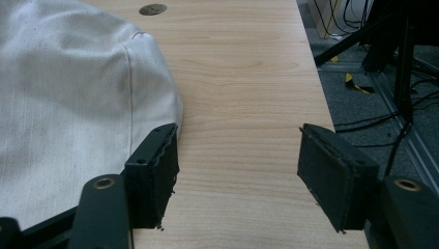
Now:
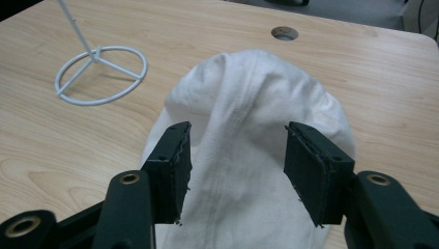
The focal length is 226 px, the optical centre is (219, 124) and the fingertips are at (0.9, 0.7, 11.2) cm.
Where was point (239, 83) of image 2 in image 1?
out of view
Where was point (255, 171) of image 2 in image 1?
[34, 126]
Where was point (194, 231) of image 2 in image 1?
out of view
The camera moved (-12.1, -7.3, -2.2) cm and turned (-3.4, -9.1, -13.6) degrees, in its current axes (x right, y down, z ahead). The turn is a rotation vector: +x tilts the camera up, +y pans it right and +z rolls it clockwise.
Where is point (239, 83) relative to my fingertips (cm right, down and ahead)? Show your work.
In image 1: out of view, so can't triangulate
Depth ≈ 16.1 cm
Right of the camera = (x − centre x) × depth ÷ focal length = (239 − 219) × 16.1 ÷ 226 = 1.4 cm
Down from the camera = (y − centre y) × depth ÷ focal length = (83 − 124) × 16.1 ÷ 226 = -2.9 cm
From the fingertips = (right, down, depth) − fingertips = (1.4, -2.9, 16.1) − (0.9, 0.7, 11.2) = (0.5, -3.6, 4.9) cm
Between the fingers? no
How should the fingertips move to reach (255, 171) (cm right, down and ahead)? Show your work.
In image 1: (34, 126)
Lens distortion: small
With the camera's turn undone = (34, 126) rotated by (3.4, 9.1, 13.6) degrees = (92, 78)
Parallax in x = 92 − 255 = -163 px
Pixels from centre = 92 − 219 = -127 px
Depth = (focal length × move right − pixels from centre × move ahead) ÷ parallax = (226 × (-12.1) − (-127) × (-2.2)) ÷ (-163) = (-2734.6 − 279.4) ÷ (-163) = -3014 ÷ (-163) = 18.5 cm
Right of the camera = (x − centre x) × depth ÷ focal length = (255 − 219) × 18.5 ÷ 226 = 2.9 cm
Down from the camera = (y − centre y) × depth ÷ focal length = (171 − 124) × 18.5 ÷ 226 = 3.8 cm
From the fingertips = (right, down, depth) − fingertips = (2.9, 3.8, 18.5) − (0.9, 0.7, 11.2) = (2.0, 3.1, 7.3) cm
Between the fingers? no
